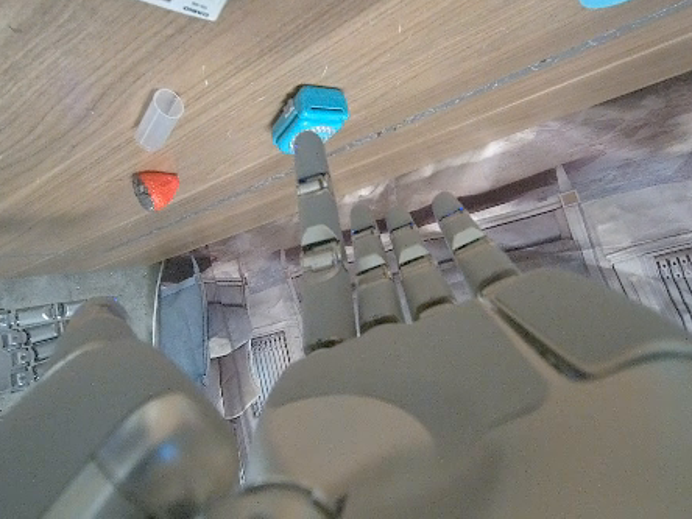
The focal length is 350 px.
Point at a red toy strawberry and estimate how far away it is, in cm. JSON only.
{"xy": [153, 189], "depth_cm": 39.8}
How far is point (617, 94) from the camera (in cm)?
56.1
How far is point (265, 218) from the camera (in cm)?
83.5
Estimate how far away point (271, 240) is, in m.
0.859
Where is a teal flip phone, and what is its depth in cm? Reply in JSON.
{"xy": [312, 117], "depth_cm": 30.9}
